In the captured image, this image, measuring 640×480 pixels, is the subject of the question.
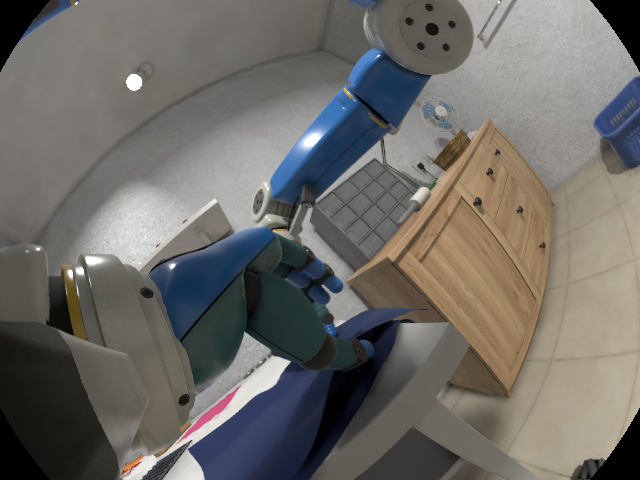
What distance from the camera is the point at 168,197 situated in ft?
3.047

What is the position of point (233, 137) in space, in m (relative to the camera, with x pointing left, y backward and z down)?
(0.506, -1.108, -0.600)

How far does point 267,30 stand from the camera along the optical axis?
1.161 m

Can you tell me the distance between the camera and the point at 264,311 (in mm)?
79

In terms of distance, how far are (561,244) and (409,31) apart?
4.661 ft

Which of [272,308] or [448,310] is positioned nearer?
[272,308]

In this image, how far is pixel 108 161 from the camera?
3.090ft

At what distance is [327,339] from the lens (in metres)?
0.099

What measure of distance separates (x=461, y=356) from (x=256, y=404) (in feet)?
0.799

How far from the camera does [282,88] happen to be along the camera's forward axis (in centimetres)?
133.3

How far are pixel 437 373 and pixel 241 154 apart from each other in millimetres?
1222

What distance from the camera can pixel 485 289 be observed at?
55.9cm

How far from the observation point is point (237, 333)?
6.6 cm

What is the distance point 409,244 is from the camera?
1.835 ft

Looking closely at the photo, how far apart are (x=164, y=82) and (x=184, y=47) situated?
287 millimetres

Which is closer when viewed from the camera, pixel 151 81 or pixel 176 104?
pixel 151 81

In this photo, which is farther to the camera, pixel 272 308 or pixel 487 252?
pixel 487 252

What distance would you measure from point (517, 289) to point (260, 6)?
232.3 centimetres

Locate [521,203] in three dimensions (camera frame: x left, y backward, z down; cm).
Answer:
(-100.5, -74.5, -18.2)

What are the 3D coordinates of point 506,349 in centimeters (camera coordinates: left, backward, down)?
(-65.6, -49.6, 38.5)

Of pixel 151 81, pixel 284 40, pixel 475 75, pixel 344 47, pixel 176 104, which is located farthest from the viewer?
pixel 344 47

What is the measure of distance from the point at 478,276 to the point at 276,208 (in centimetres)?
65.4

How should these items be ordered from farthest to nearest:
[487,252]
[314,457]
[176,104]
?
[176,104], [487,252], [314,457]
